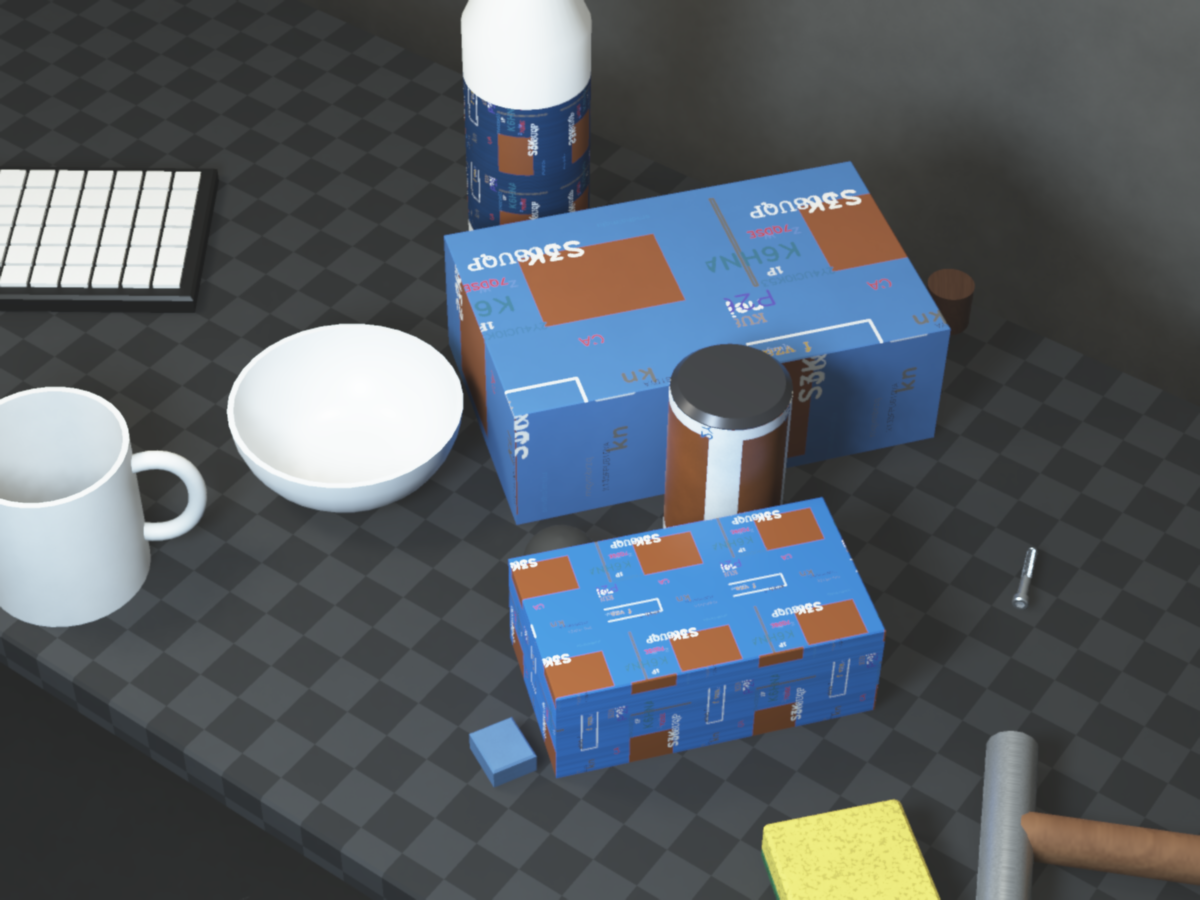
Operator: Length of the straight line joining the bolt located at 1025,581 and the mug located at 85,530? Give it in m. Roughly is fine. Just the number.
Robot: 0.5
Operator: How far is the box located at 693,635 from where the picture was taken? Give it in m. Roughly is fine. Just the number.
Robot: 1.2
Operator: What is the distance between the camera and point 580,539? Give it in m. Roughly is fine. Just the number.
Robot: 1.3
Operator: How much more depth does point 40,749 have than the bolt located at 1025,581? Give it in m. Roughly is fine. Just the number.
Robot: 0.8
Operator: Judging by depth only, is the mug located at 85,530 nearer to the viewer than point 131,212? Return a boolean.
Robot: True
